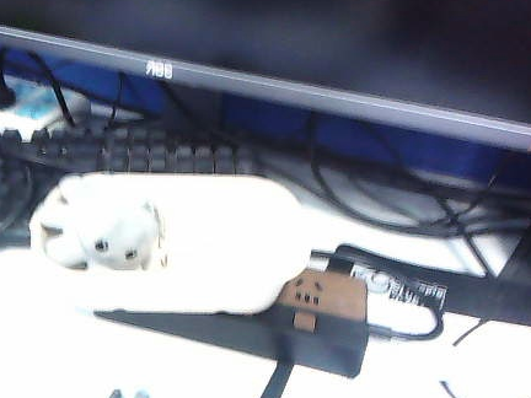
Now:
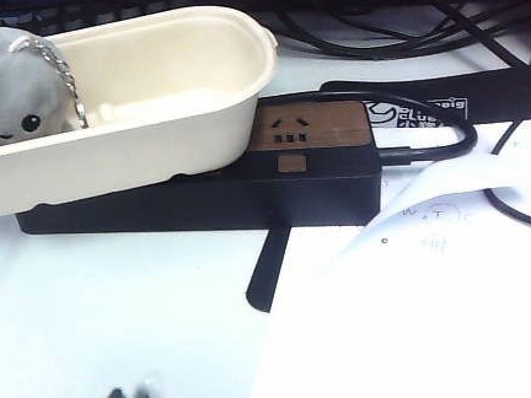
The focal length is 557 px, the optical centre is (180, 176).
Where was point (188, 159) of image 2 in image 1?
[231, 303]
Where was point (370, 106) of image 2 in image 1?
[372, 275]
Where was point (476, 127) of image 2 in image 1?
[446, 317]
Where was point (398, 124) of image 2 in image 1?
[390, 296]
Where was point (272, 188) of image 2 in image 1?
[286, 336]
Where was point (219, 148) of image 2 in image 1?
[256, 301]
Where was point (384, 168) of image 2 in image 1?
[370, 338]
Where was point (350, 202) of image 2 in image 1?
[340, 360]
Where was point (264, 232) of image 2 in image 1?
[274, 364]
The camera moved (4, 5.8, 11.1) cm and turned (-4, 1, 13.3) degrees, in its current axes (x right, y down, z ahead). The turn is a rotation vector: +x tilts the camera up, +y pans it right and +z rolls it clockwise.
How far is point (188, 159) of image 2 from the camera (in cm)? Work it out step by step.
Match in image 1: (231, 303)
Lens distortion: small
Corrected for the turn = (231, 303) rotated by (4, -1, -13.3) degrees = (244, 249)
Disparity in y = 249 − 159 = 90 px
Pixels from centre = 249 − 176 = 73 px
Depth = (focal length × move down − pixels from centre × move ahead) ÷ disparity = (557 × 5.8 − 73 × 11.1) ÷ 90 = (3230.6 − 810.3) ÷ 90 = 2420.3 ÷ 90 = 26.9 cm
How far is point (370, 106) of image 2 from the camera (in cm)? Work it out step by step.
Match in image 1: (372, 275)
Lens distortion: small
Corrected for the turn = (372, 275) rotated by (4, -1, -13.3) degrees = (373, 190)
Disparity in y = 190 − 106 = 84 px
Pixels from centre = 190 − 176 = 14 px
Depth = (focal length × move down − pixels from centre × move ahead) ÷ disparity = (557 × 5.8 − 14 × 11.1) ÷ 84 = (3230.6 − 155.4) ÷ 84 = 3075.2 ÷ 84 = 36.6 cm
